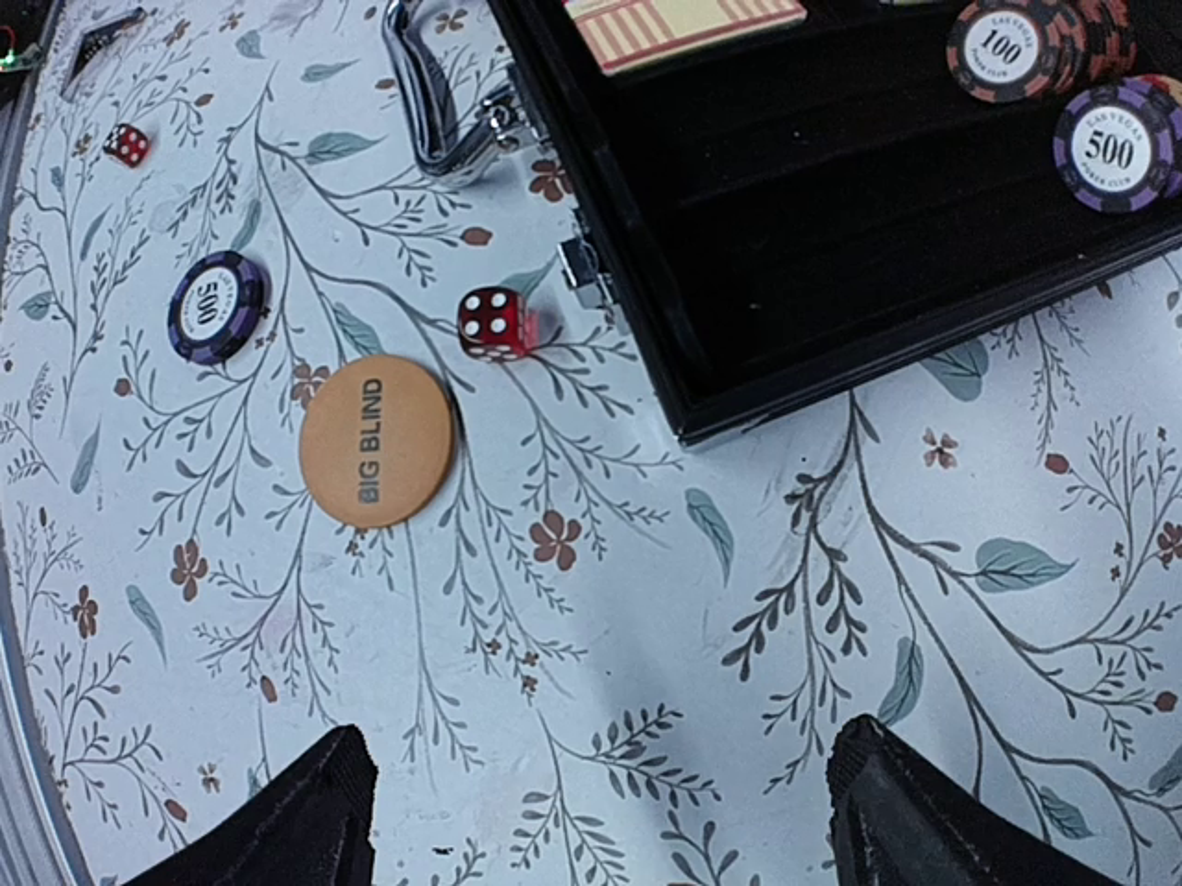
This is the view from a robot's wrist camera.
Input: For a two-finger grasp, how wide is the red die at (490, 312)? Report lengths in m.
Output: 0.017 metres.
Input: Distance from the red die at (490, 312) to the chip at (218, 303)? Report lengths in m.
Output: 0.102 metres.
